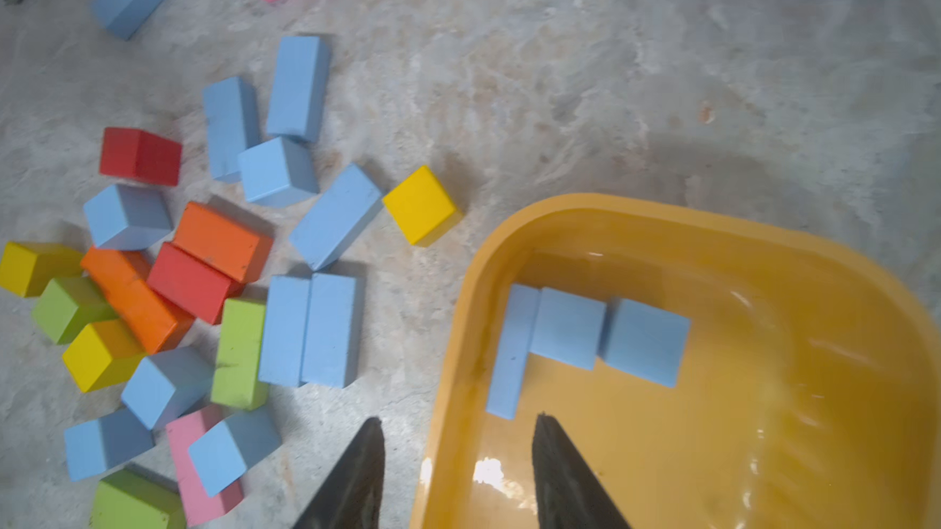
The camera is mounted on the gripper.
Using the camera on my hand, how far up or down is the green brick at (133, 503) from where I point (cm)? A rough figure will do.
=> Down 17 centimetres
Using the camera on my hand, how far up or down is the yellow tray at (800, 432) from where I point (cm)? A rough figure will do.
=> Down 6 centimetres
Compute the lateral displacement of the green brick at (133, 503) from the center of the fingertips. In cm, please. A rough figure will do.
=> Left 21 centimetres
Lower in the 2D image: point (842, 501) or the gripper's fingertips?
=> Point (842, 501)
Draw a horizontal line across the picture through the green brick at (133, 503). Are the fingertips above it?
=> Yes
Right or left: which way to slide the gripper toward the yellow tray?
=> Right
